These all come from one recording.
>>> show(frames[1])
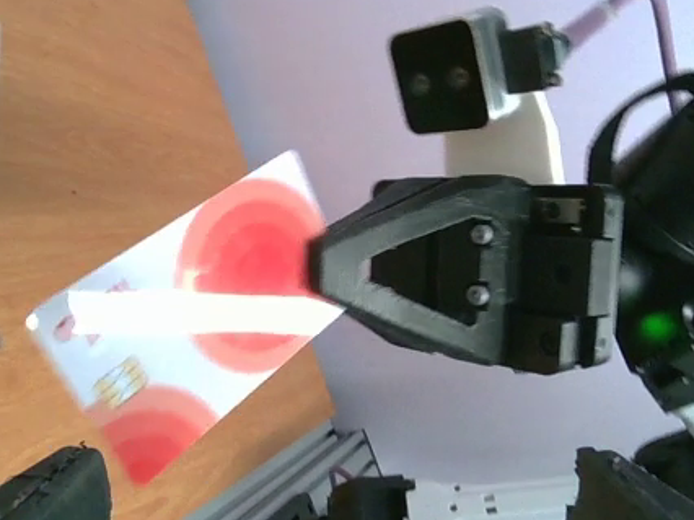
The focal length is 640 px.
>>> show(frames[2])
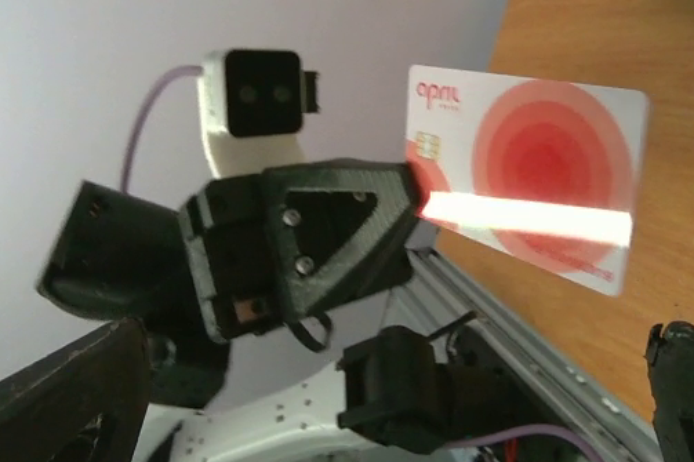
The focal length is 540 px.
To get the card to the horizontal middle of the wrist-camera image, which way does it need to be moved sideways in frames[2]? Left.
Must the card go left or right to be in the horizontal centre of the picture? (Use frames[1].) Right.
